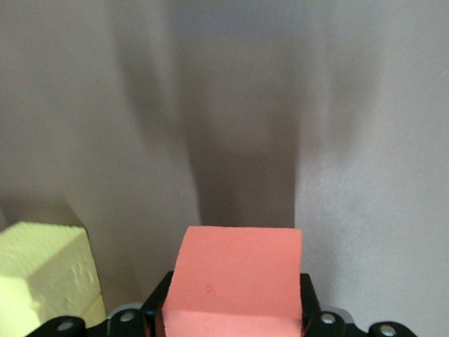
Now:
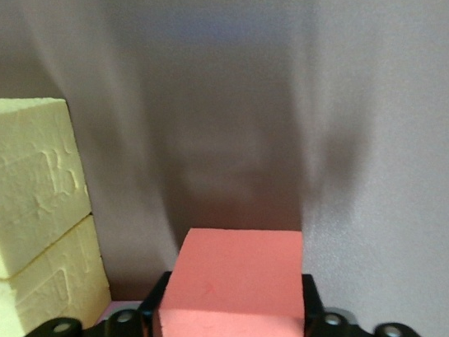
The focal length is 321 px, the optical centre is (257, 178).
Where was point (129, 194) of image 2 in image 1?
[125, 285]
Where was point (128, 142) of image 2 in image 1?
[124, 256]
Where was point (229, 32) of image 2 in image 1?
[185, 204]
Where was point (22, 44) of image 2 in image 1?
[60, 198]
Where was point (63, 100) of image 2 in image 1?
[84, 230]
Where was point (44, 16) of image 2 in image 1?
[74, 185]
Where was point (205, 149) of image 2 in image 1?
[173, 264]
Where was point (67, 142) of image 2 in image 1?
[86, 255]
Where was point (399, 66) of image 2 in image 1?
hidden
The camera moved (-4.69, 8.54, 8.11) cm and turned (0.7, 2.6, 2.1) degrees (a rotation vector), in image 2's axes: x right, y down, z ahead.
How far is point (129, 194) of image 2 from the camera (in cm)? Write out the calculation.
In image 1: (125, 285)
Lens distortion: small
Corrected for the turn = (125, 285) rotated by (-0.7, -2.6, -2.1) degrees = (111, 297)
Parallax in y = 297 − 194 = 103 px
Pixels from centre = 297 − 178 = 119 px
Depth = (focal length × move down − pixels from centre × move ahead) ÷ parallax = (321 × 8.54 − 119 × 8.11) ÷ 103 = (2741.34 − 965.09) ÷ 103 = 1776.25 ÷ 103 = 17.2 cm
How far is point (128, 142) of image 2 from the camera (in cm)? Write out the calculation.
In image 1: (124, 256)
Lens distortion: small
Corrected for the turn = (124, 256) rotated by (-0.7, -2.6, -2.1) degrees = (109, 267)
Parallax in y = 267 − 142 = 125 px
Pixels from centre = 267 − 178 = 89 px
Depth = (focal length × move down − pixels from centre × move ahead) ÷ parallax = (321 × 8.54 − 89 × 8.11) ÷ 125 = (2741.34 − 721.79) ÷ 125 = 2019.55 ÷ 125 = 16.2 cm
